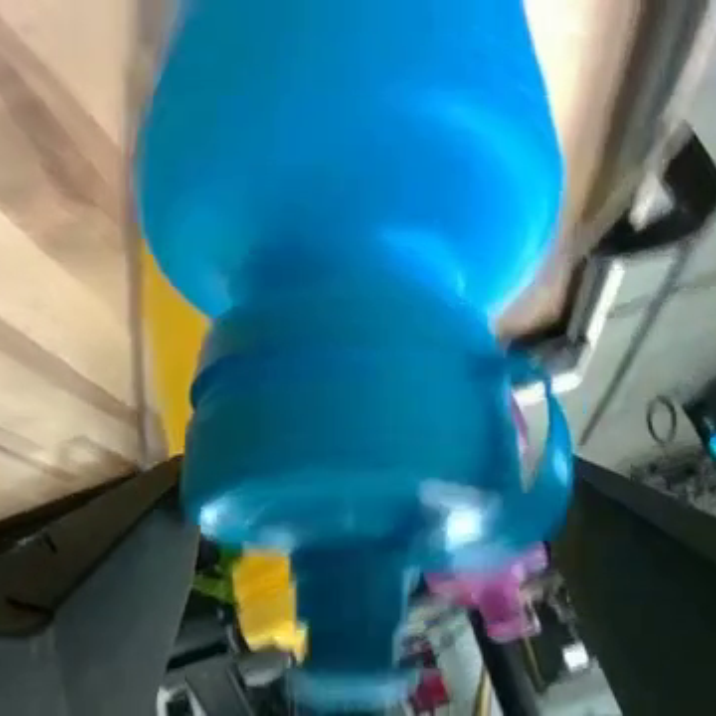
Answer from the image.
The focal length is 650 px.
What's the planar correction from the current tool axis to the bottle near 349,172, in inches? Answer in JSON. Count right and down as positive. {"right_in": -0.2, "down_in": -1.9}
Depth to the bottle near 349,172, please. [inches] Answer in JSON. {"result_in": 4.0}
